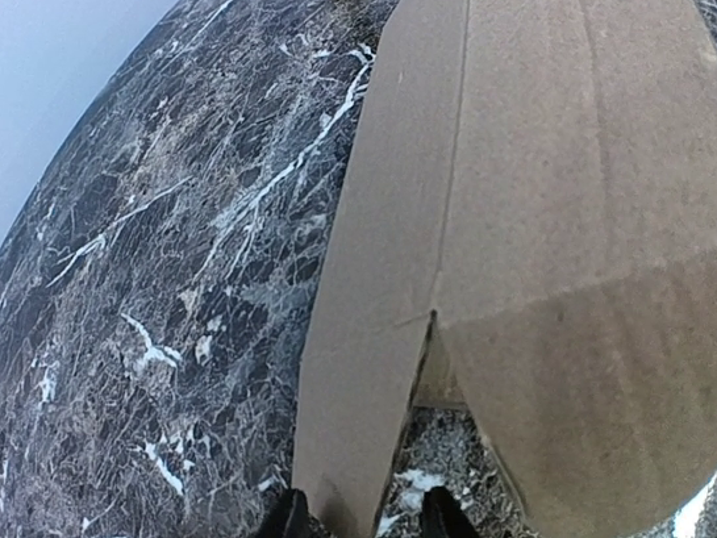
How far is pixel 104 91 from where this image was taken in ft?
1.48

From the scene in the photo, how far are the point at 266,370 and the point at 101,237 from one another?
0.20m

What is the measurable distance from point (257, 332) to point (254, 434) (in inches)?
2.06

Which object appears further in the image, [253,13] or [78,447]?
[253,13]

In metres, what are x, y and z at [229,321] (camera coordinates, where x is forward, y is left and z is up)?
(0.235, 0.069, -0.028)

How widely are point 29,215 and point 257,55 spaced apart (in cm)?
30.4

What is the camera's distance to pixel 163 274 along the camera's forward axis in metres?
0.27

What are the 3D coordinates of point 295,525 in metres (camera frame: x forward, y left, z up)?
(0.083, 0.013, -0.053)

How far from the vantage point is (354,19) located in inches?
12.47

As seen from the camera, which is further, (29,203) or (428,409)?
(29,203)

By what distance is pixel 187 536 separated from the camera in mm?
190

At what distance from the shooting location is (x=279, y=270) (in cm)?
23.7

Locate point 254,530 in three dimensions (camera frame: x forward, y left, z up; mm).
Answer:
(181, 48, -121)

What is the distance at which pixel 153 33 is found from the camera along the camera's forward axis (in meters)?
0.47

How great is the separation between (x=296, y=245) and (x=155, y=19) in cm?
48.2

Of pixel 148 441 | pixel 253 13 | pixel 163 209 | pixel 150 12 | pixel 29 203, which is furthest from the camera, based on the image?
pixel 150 12

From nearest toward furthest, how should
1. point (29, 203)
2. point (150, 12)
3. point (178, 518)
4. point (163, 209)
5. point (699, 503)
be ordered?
point (699, 503)
point (178, 518)
point (163, 209)
point (29, 203)
point (150, 12)

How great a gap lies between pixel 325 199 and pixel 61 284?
0.794 ft

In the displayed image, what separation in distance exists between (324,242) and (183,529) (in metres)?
0.17

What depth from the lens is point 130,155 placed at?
0.35 metres

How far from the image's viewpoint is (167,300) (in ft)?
0.85

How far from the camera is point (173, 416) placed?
223mm

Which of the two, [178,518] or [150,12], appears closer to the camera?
[178,518]
